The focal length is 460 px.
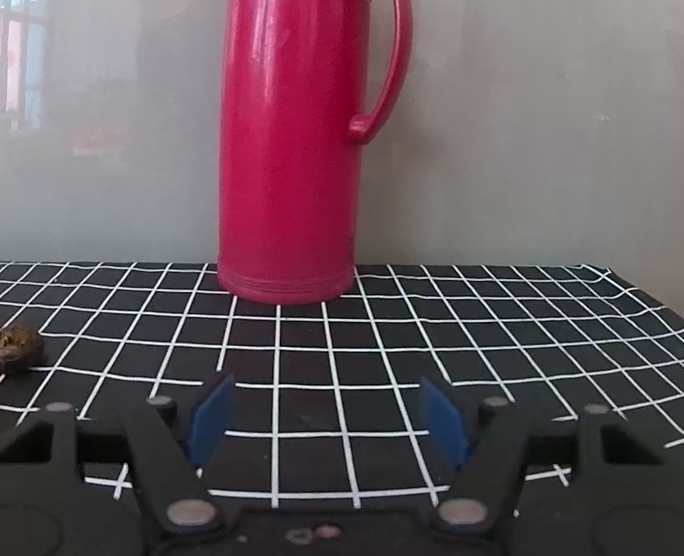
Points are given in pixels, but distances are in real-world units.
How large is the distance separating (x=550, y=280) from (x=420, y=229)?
0.554 feet

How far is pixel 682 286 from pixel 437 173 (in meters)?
0.501

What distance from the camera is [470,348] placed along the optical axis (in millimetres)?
357

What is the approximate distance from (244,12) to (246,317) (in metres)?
0.262

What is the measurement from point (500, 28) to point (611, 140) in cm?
21.5

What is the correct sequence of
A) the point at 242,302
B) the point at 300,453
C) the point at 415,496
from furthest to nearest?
the point at 242,302 → the point at 300,453 → the point at 415,496

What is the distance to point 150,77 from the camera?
42.9cm

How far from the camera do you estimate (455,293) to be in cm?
45.5

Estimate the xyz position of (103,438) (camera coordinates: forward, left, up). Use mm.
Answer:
(79, 47, -32)

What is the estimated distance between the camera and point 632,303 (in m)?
0.451

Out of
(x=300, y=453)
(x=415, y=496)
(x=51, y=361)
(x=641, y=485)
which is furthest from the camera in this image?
(x=51, y=361)

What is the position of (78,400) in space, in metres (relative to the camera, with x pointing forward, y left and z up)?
(0.251, 0.166, -0.078)

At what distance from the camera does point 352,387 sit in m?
0.301

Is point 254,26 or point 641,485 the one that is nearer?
point 641,485

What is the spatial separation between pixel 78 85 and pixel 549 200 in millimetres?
580

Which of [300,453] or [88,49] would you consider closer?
[300,453]

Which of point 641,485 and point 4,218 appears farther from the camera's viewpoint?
point 4,218

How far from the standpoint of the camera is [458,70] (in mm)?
470

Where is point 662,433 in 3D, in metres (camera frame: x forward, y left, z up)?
(0.251, -0.224, -0.109)

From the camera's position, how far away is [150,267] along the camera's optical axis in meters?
0.458

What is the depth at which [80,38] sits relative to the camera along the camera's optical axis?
0.398m

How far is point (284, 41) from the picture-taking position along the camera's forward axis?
0.336m

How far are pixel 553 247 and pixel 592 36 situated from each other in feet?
0.944
